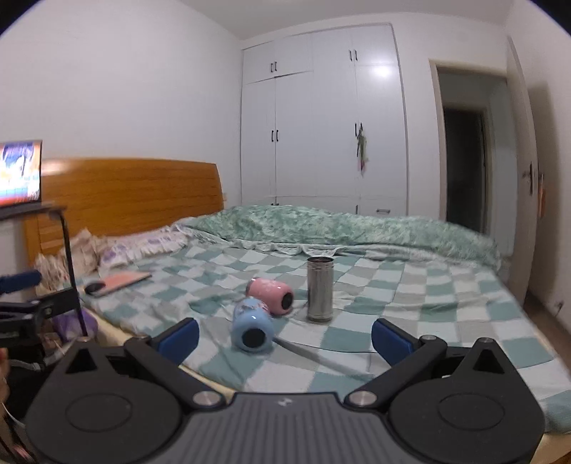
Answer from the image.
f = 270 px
Q1. Estimate the distance from the camera to the point at <247, 145>. Use metres.
A1. 2.67 m

Q2. distance camera the point at <230, 60>
Use metres.
A2. 2.30 m

Q3. which one closer to camera, the point at <377, 199> or the point at <143, 209>?
A3. the point at <143, 209>

